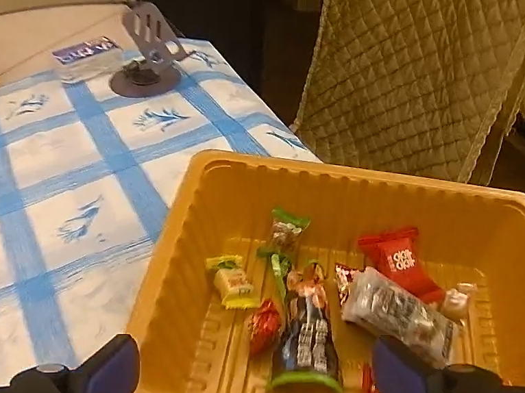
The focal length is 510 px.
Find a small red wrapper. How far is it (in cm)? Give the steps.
Position in the image: (263, 325)
Edge pixels: (263, 301), (266, 348)
Size in the image = √((266 - 263)² + (348 - 301)²) = 47 px
True size ≈ 3.2 cm
Distance = focal length · true size / size in the image = 510 · 3.2 / 47 = 34.7 cm
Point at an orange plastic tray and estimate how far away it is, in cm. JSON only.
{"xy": [488, 239], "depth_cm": 37.8}
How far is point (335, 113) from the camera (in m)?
0.988
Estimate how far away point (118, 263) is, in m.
0.385
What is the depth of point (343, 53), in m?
0.896
